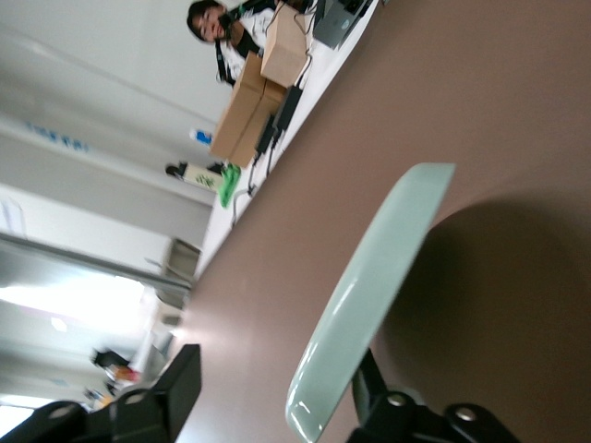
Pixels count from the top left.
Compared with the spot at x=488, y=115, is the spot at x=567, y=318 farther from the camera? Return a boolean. false
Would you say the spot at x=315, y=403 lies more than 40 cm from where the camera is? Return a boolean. false
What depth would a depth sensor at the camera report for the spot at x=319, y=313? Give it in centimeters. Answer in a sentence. The spot at x=319, y=313 lies at roughly 39.9 cm from the camera.
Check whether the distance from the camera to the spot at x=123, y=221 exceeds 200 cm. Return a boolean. true
